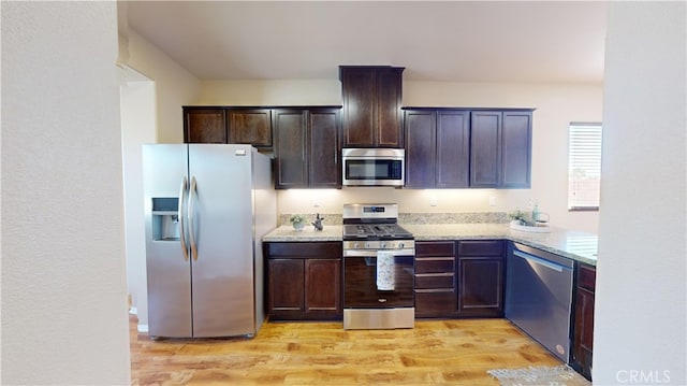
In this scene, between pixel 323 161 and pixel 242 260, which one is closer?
pixel 242 260

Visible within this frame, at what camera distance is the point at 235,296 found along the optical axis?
2607 mm

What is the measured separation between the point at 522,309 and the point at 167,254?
131 inches

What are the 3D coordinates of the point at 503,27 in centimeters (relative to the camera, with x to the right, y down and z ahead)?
(133, -137, 235)

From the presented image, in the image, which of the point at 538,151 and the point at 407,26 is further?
the point at 538,151

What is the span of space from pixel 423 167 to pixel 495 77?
4.68 ft

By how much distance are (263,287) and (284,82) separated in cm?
243

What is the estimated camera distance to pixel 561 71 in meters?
3.25

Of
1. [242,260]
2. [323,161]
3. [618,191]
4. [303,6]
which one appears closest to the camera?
[618,191]

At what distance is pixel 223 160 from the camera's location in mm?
2553

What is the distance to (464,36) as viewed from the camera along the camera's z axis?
2496mm

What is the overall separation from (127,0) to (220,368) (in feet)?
9.22

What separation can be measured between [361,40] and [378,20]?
336mm

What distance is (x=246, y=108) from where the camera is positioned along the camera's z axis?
10.6 feet

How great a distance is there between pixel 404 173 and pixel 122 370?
2.92 meters

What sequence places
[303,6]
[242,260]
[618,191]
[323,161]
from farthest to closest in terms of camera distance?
[323,161], [242,260], [303,6], [618,191]

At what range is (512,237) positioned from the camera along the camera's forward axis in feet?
9.41

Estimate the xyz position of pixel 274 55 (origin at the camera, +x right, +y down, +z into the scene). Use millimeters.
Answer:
(-694, -1377, 2850)

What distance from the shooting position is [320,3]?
2033 mm

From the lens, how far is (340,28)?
2359mm

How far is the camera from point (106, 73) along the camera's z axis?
0.60m

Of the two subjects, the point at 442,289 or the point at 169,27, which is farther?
the point at 442,289

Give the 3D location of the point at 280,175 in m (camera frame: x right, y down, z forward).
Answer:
(-0.72, -0.20, 3.26)
